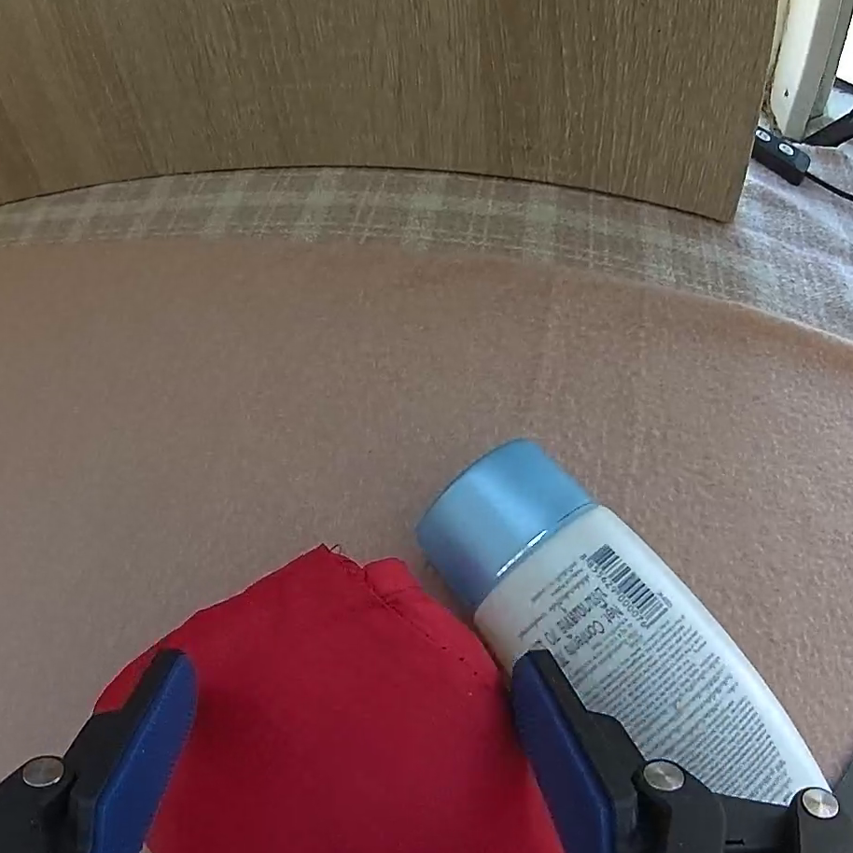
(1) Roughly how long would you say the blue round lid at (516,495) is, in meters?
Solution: About 0.041 m
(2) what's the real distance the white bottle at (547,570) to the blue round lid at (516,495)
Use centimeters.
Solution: About 2.1 cm
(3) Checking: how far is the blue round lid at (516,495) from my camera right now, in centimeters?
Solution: About 13.7 cm
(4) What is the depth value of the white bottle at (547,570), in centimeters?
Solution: About 12.5 cm
